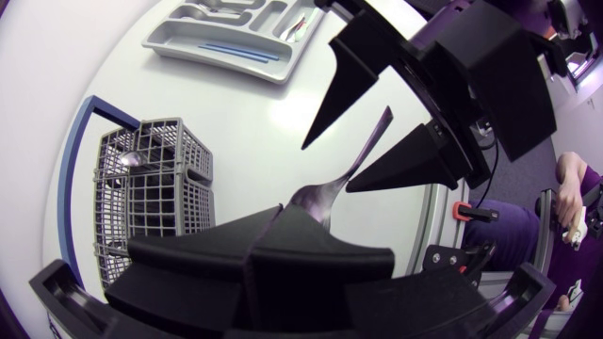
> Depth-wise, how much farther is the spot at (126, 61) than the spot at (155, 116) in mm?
54
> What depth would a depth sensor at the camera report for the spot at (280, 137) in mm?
337
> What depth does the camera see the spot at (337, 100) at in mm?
110
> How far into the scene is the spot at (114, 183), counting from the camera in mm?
193
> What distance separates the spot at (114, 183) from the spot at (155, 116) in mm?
198
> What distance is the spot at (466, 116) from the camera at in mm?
76
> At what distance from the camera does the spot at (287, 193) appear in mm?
311
